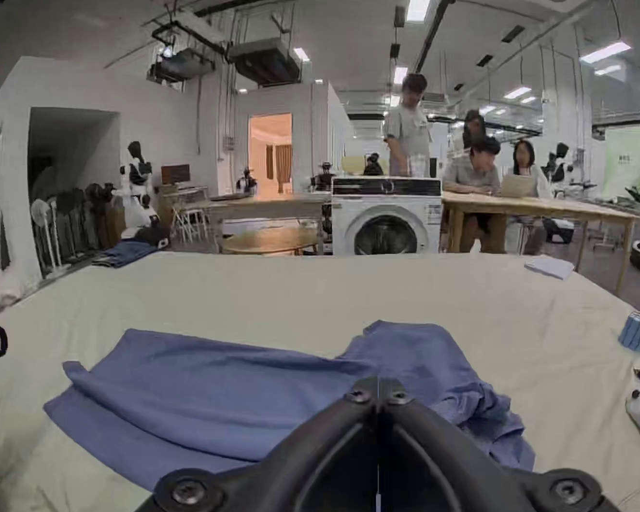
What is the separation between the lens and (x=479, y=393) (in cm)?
21.7

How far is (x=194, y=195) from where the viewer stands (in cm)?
526.7

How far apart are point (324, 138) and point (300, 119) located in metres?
0.743

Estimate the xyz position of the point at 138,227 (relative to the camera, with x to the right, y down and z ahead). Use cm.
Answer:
(-266.2, -40.9, 350.3)

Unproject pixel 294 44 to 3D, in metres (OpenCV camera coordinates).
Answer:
(-1.038, -6.026, 6.437)

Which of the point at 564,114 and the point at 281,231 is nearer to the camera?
the point at 281,231

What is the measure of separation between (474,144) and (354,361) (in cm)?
215.6

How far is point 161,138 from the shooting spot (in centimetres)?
484.1

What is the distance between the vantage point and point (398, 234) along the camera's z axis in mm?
1455

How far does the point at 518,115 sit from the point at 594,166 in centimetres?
340.0

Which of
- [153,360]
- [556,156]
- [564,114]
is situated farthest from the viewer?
[564,114]

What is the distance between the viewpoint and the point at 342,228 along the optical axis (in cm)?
145.9

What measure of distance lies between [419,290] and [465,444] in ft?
2.041

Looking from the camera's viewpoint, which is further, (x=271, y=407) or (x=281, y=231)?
(x=281, y=231)

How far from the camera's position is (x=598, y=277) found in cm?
179.6

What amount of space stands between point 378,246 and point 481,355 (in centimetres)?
115.0

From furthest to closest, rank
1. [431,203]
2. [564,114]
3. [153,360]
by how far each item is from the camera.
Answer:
[564,114], [431,203], [153,360]

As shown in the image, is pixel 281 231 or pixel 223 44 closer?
pixel 281 231

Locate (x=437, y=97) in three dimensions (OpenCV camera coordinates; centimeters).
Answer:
(350.4, -511.2, 721.3)

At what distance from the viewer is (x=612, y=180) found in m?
2.614

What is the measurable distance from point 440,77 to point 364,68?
2.547 meters

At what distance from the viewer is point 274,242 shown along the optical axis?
73.53 inches

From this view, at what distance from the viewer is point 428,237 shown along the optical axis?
1392 mm
